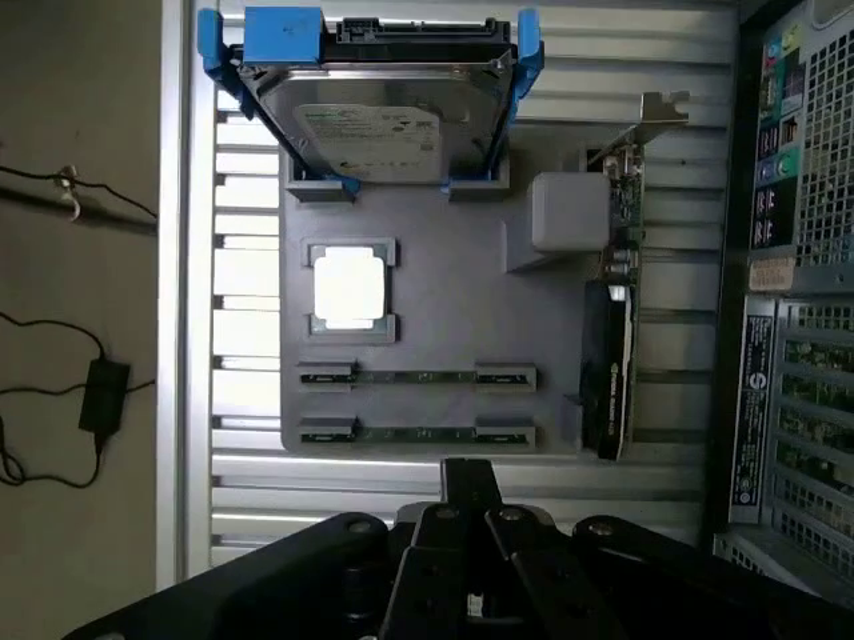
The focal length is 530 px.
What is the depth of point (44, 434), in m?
1.226
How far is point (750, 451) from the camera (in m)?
0.319
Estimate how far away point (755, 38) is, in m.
0.309
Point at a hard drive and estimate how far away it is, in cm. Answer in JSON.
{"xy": [368, 100], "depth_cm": 20.3}
